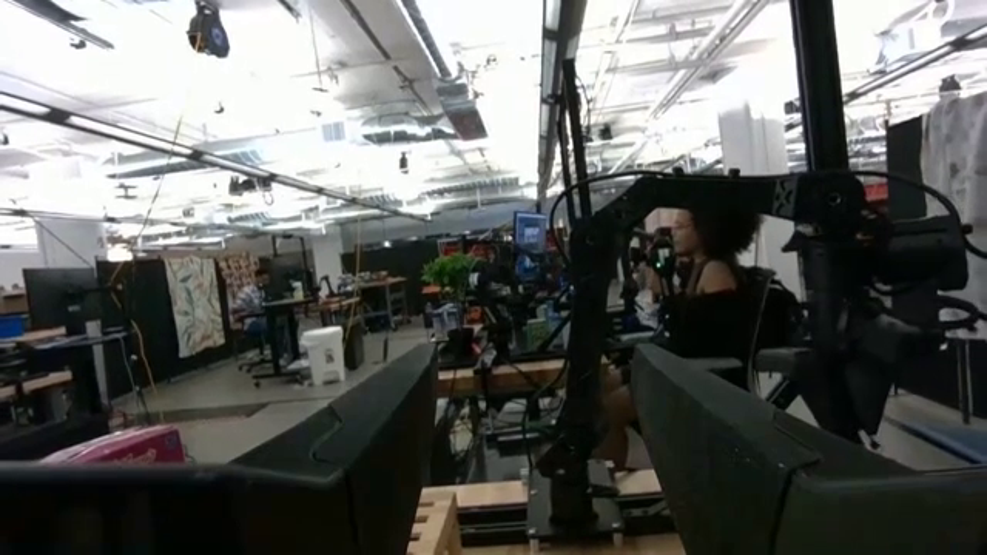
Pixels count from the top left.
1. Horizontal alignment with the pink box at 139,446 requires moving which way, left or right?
Left, judging by the image.
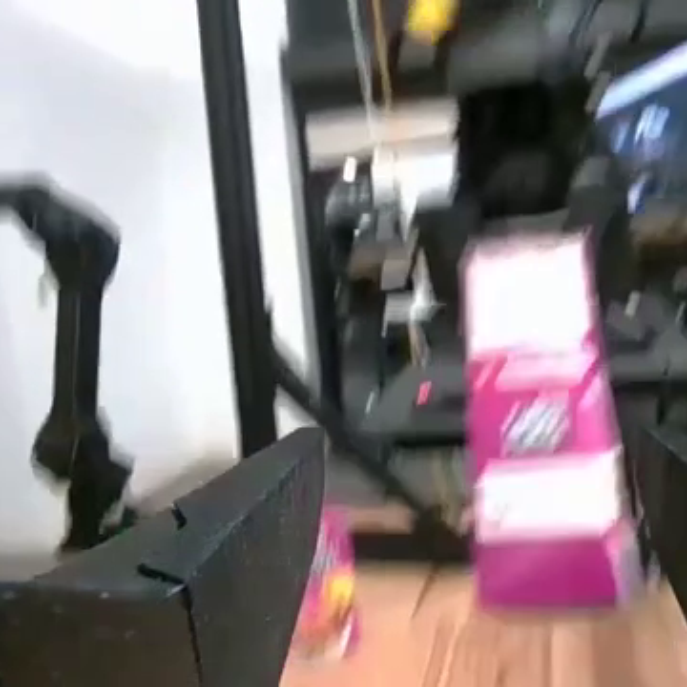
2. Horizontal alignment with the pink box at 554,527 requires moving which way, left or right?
Right, judging by the image.
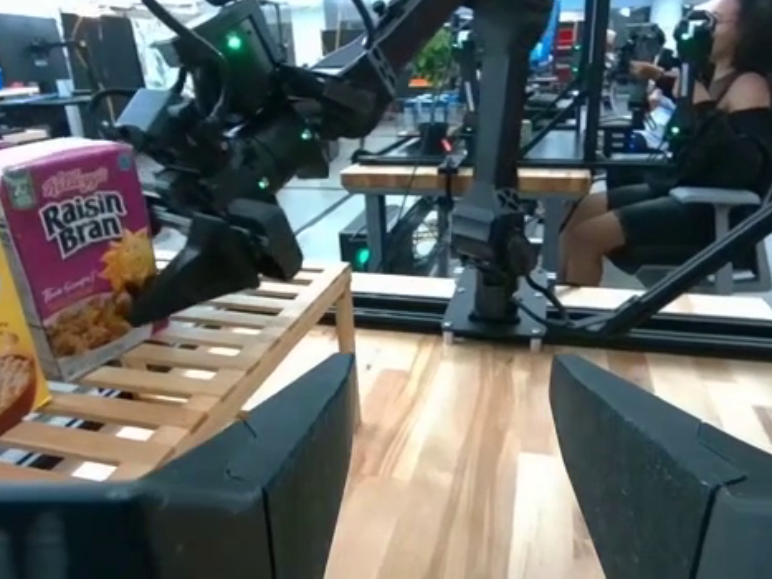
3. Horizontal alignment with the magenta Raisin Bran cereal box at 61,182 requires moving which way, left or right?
Left, judging by the image.
